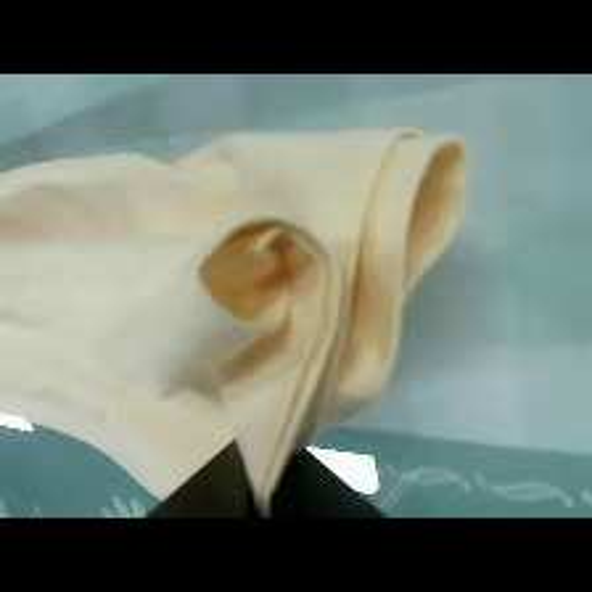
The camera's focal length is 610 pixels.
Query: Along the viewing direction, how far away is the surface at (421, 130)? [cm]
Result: 18.1 centimetres.
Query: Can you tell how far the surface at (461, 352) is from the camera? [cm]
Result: 21.1 centimetres.
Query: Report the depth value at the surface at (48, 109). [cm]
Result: 27.2 centimetres.
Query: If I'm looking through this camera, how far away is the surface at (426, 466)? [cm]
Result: 24.2 centimetres.
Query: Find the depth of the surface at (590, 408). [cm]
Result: 19.4 centimetres.
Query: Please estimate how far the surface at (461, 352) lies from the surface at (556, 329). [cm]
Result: 3.2 centimetres.
